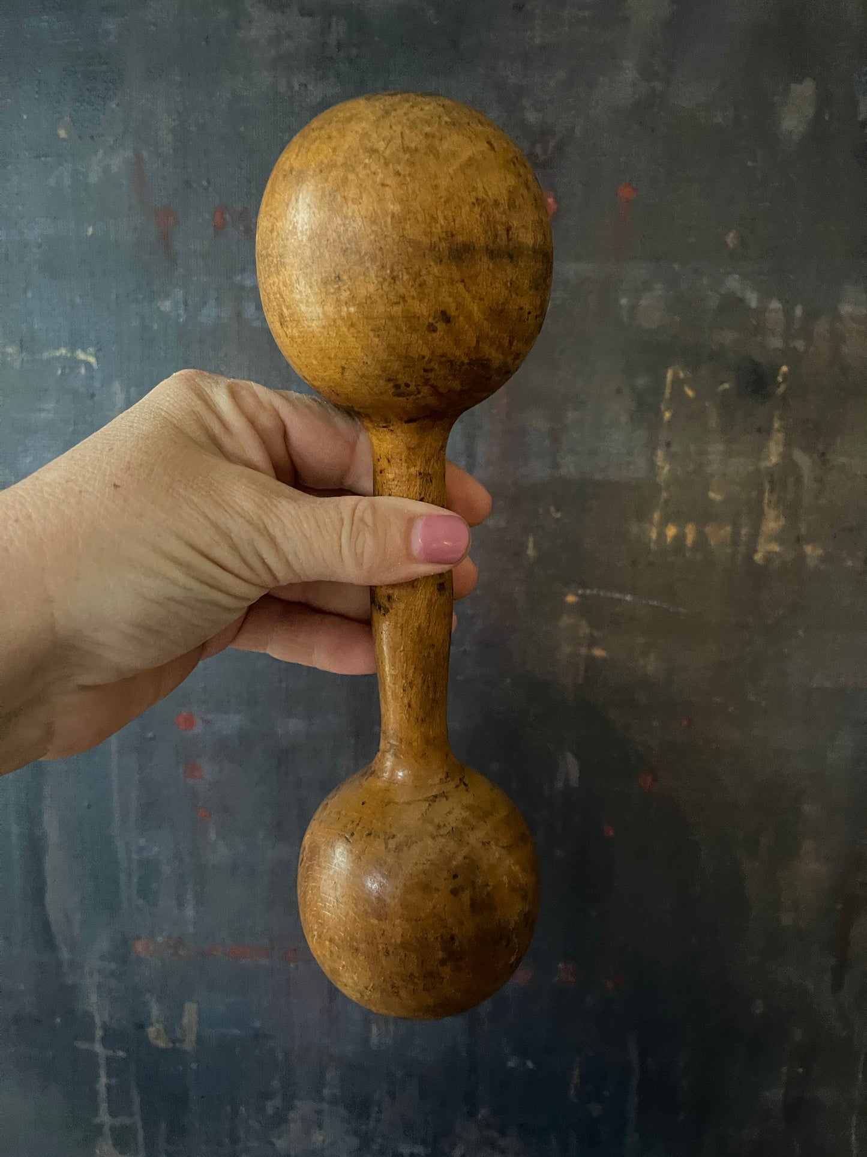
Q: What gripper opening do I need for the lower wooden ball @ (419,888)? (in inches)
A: 2.7 inches
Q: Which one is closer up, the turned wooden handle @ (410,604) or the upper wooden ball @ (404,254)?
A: The upper wooden ball
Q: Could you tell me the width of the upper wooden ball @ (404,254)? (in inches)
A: 3.3 inches
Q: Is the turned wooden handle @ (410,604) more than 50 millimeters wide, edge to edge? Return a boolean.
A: False
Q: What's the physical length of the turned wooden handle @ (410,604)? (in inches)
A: 4.0 inches
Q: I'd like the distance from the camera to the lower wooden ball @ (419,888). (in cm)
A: 28.0 centimeters
